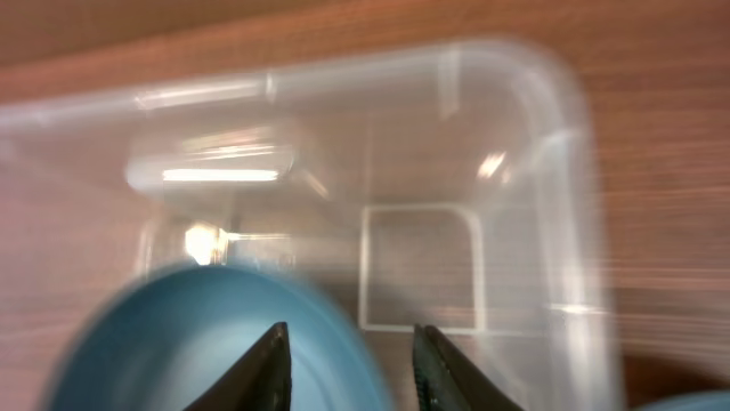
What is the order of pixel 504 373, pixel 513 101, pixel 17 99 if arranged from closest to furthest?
1. pixel 513 101
2. pixel 504 373
3. pixel 17 99

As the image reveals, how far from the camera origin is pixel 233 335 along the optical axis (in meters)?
0.228

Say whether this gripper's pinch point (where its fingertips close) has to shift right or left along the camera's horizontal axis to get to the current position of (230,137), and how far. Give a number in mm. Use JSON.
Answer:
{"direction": "left", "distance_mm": 54}

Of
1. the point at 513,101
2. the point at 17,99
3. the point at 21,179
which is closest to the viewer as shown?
the point at 513,101

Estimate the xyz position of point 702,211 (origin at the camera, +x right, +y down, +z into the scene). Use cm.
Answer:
(18.9, 0.4, 20.3)

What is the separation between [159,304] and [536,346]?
218mm

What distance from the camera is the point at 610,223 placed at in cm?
21.3

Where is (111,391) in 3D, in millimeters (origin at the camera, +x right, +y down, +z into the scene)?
(-143, 107, 209)

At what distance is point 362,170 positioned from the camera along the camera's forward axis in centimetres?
18.8

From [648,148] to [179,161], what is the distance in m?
0.259

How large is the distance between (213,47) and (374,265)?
0.235 metres

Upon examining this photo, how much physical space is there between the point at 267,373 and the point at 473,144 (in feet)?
0.389

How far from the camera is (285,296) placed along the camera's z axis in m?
0.206

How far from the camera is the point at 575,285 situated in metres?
0.208

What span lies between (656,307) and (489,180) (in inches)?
4.36

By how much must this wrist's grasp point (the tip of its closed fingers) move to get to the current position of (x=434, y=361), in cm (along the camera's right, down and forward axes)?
(1.5, -0.3, -2.1)

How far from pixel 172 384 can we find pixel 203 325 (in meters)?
0.042

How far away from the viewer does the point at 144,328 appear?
216mm

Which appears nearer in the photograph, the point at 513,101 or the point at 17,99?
the point at 513,101

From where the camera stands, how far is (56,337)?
0.284 metres

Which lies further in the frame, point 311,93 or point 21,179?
point 21,179

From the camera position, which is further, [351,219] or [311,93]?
[351,219]

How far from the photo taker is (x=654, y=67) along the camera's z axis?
0.746ft

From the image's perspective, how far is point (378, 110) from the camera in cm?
13.4

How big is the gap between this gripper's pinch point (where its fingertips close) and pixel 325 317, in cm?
10.2

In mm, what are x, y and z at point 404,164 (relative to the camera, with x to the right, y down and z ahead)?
(21, -20, 185)

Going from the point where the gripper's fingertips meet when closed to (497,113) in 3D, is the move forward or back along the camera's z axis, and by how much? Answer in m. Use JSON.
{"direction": "forward", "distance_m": 0.029}
